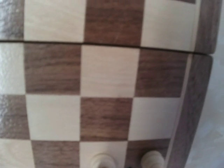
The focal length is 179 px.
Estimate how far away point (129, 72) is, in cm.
9.8
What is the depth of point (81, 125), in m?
0.104
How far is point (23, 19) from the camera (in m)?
0.082
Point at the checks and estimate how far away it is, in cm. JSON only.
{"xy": [108, 70], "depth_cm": 9.6}
